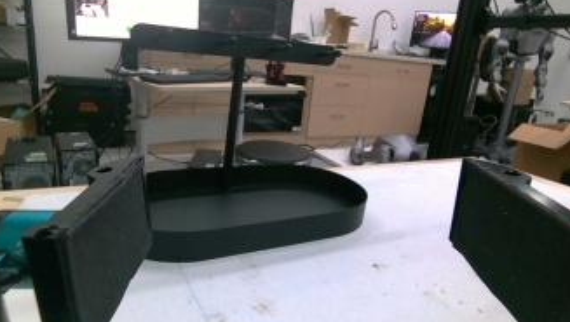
Do you think the surface at <400, 86> or the surface at <386, 281> is closer to the camera?
the surface at <386, 281>
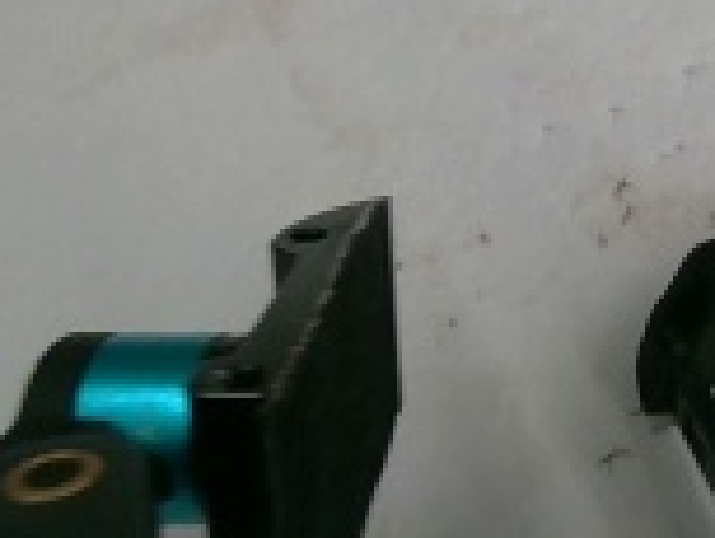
Do you think the surface at <479, 530> or the surface at <595, 109> is closer to the camera?
the surface at <479, 530>
